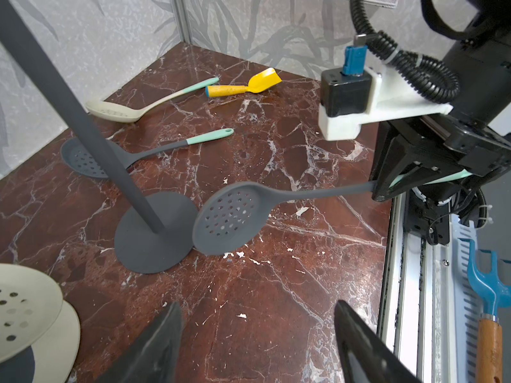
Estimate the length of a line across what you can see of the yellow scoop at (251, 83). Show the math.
Actual size ≈ 19.7 cm
Opposite edges: (208, 96), (278, 76)
Apparent size = sqrt((278 - 208)^2 + (96 - 76)^2) = 73 px
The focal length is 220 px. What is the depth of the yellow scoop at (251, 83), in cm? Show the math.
Depth = focal length * actual size / apparent size = 220 * 19.7 / 73 = 59.4 cm
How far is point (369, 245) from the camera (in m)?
0.367
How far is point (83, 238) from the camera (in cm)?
35.9
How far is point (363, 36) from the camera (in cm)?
15.0
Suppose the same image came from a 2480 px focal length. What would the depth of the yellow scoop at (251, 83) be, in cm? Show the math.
Depth = focal length * actual size / apparent size = 2480 * 19.7 / 73 = 669.3 cm
